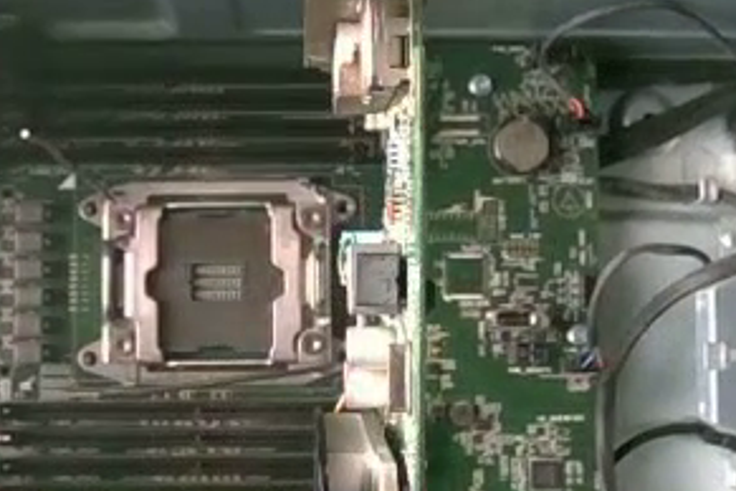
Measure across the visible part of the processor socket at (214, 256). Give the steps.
Physical span ≈ 6.9 cm
Edge pixels: (214, 183), (214, 368)
Span in pixels = 368 - 183 = 185 px
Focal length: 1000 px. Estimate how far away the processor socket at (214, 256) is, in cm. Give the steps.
Distance from the camera = focal length · physical span / span in pixels = 1000 · 6.9 / 185 = 37.3 cm
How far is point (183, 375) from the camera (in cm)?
36.7
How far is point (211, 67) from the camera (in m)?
0.374
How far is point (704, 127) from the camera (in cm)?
39.3
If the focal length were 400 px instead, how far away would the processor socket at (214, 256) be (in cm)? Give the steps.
Distance from the camera = focal length · physical span / span in pixels = 400 · 6.9 / 185 = 14.9 cm
